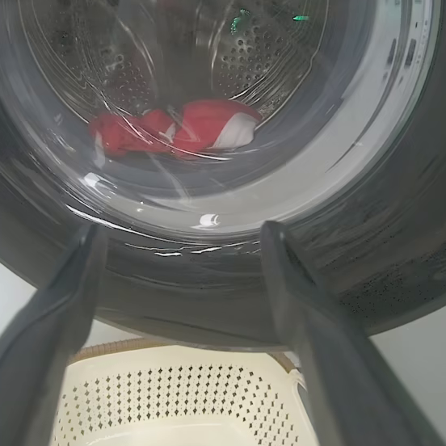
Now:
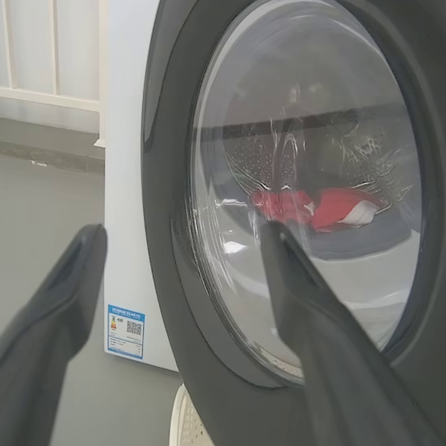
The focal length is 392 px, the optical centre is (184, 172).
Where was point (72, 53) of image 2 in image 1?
out of view
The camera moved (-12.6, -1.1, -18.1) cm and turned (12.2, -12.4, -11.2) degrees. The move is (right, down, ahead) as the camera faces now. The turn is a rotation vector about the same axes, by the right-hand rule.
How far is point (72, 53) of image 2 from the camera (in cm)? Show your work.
Same point in image 1: out of view, so can't triangulate
Estimated depth ≈ 130.8 cm
